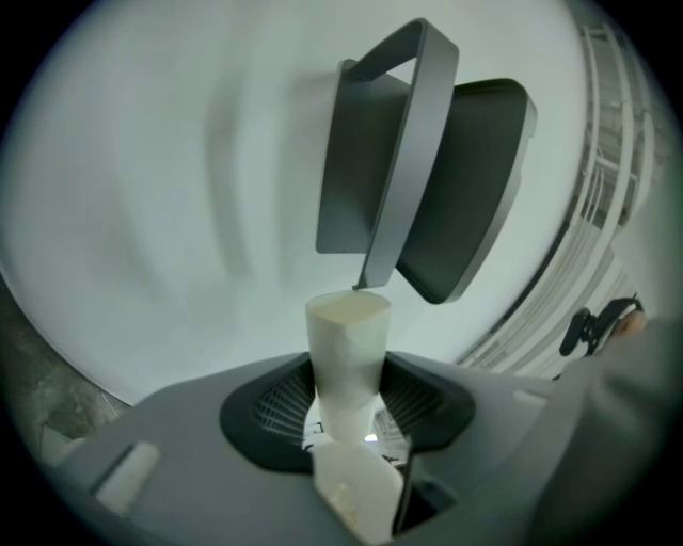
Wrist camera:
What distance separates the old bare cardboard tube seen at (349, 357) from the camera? The camera is 8.1 cm from the old bare cardboard tube seen at (349, 357).
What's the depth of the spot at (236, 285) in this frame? Around 14.4 cm.
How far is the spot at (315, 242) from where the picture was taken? 14.1 cm or so.
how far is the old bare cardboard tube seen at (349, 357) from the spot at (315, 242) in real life It comes to 9.9 cm.
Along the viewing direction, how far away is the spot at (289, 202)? Estimated at 11.6 cm.
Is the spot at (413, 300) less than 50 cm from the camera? Yes
